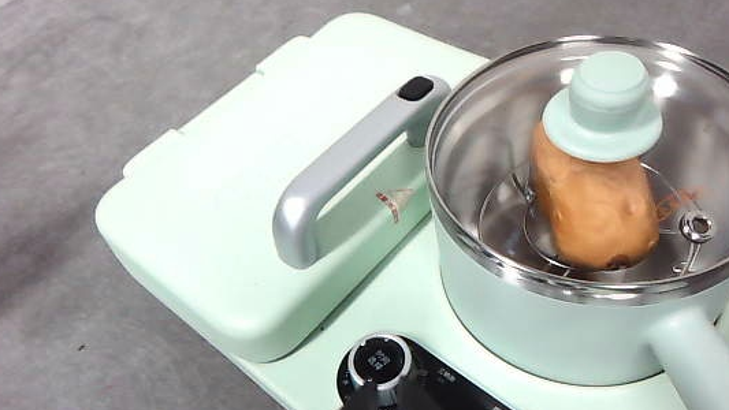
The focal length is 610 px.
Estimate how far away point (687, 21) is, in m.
0.543
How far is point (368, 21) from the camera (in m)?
0.461
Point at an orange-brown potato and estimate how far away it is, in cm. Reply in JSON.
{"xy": [598, 205], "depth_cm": 27.5}
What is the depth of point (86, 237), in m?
0.484
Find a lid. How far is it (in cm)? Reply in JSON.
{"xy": [717, 166], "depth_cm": 28.8}
